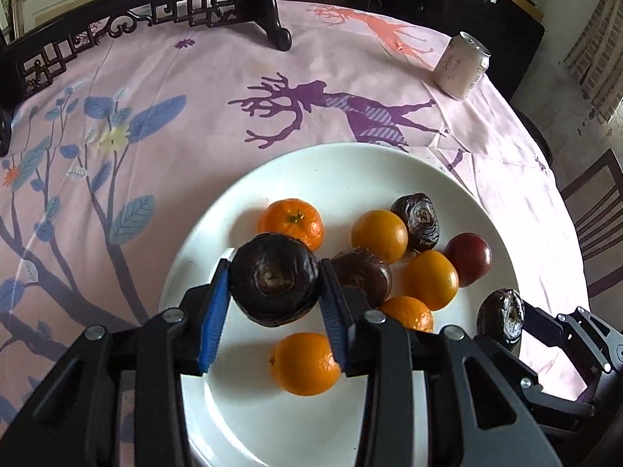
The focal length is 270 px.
How wide do my fingers need to spread to hold the dark wrinkled fruit at (274, 271) (metres)? Roughly is fine. Tell me briefly. About 0.04 metres across.
The drink can vs the dark wrinkled fruit at (274, 271), which is nearer the lens? Tell me briefly. Should be the dark wrinkled fruit.
Depth to the pink printed cloth, please. In metres, please. Roughly is fine. Tell me briefly. Looks like 0.16 metres.
